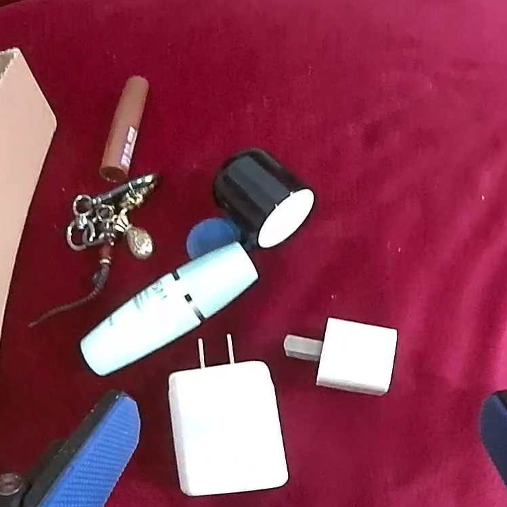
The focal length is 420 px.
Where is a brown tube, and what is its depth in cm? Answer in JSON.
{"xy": [124, 128], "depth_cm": 21.0}
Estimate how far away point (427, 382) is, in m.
0.183
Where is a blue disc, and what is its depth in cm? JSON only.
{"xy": [209, 235], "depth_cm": 19.9}
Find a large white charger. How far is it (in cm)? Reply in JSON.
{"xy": [226, 428], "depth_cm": 15.0}
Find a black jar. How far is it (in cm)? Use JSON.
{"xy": [263, 196], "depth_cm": 17.4}
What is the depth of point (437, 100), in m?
0.245
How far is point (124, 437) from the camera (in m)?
0.101
